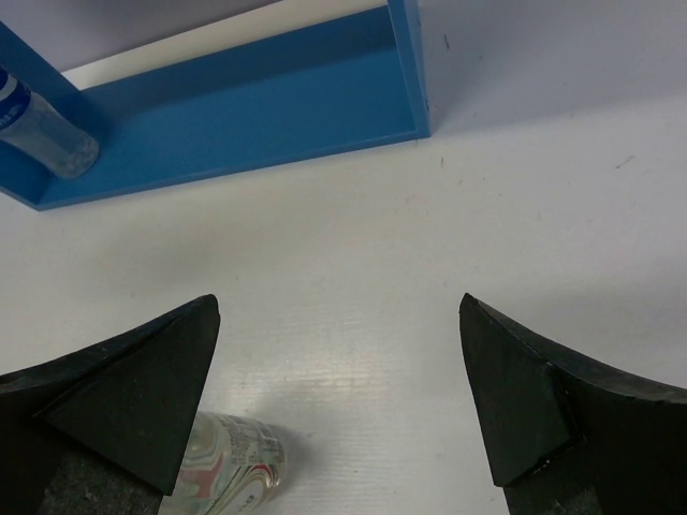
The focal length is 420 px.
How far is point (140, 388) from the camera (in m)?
0.097
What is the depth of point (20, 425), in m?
0.063
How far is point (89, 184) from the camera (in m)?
0.518
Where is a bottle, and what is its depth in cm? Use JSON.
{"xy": [32, 126], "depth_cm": 45.9}
